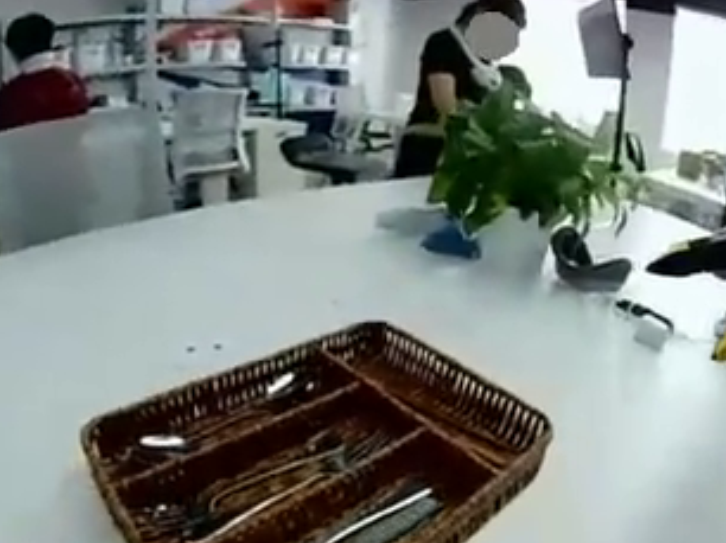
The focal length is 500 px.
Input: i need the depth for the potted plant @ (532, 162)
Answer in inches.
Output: 30.2 inches.
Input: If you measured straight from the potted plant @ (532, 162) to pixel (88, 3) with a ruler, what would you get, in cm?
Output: 538.1 centimeters.
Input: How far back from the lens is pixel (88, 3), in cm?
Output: 420.0 centimeters.
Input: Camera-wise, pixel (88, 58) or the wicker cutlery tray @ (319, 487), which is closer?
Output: The wicker cutlery tray @ (319, 487).
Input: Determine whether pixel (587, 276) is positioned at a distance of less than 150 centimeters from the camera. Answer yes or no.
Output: Yes.
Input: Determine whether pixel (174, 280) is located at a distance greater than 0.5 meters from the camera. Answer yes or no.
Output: Yes.
